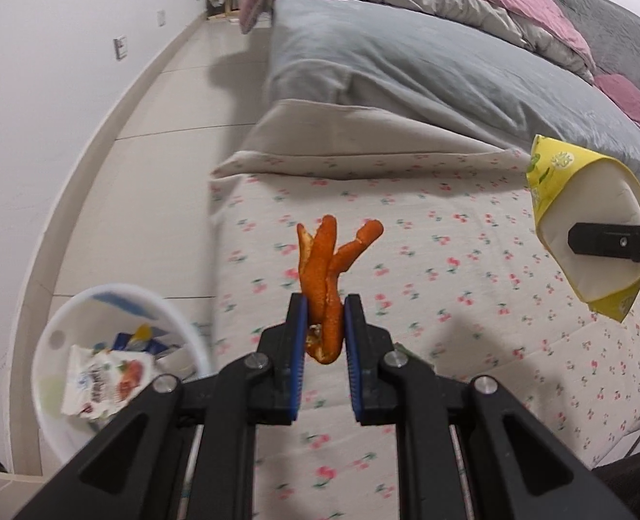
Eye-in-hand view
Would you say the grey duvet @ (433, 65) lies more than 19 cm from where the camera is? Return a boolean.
True
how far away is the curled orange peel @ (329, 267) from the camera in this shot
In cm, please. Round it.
13 cm.
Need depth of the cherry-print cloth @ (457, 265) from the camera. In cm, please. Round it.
26 cm.
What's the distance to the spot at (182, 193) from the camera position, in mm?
680 mm.
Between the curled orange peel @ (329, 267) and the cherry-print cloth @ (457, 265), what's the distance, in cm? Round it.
18 cm.
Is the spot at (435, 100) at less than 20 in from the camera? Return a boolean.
True
